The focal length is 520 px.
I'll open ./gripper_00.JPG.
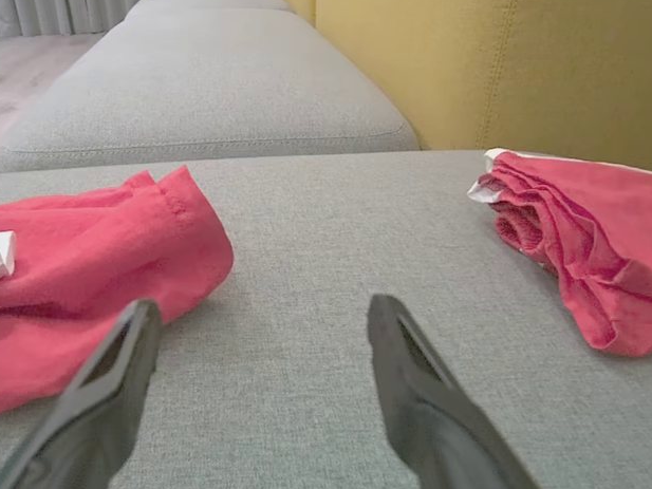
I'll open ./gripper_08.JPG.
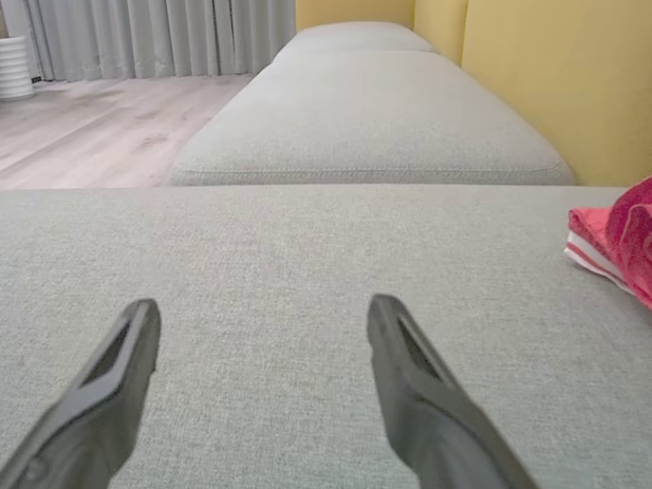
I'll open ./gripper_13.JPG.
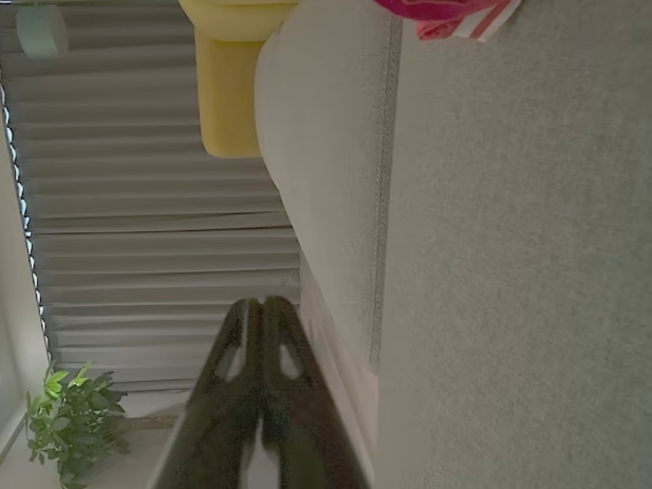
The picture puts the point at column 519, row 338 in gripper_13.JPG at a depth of 8.3 in.
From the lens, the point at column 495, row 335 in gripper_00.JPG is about 10.3 in away.
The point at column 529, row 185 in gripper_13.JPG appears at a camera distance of 8.1 in.
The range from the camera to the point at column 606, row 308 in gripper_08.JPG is 11.9 in.
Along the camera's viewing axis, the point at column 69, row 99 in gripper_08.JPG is 118.5 in out.
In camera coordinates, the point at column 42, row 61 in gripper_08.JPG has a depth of 143.4 in.
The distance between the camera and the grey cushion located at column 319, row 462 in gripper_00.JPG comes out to 7.6 in.
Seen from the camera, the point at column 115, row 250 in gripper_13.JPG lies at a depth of 146.1 in.
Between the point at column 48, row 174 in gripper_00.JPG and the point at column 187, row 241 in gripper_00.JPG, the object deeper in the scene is the point at column 48, row 174 in gripper_00.JPG.
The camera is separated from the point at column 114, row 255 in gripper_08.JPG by 13.5 in.
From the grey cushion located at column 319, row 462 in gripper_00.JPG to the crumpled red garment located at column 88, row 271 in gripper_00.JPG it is 5.0 in.
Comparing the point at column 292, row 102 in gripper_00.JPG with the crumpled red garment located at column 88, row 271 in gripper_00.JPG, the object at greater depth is the point at column 292, row 102 in gripper_00.JPG.
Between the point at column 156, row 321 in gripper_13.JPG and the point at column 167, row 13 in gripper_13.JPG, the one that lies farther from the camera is the point at column 156, row 321 in gripper_13.JPG.
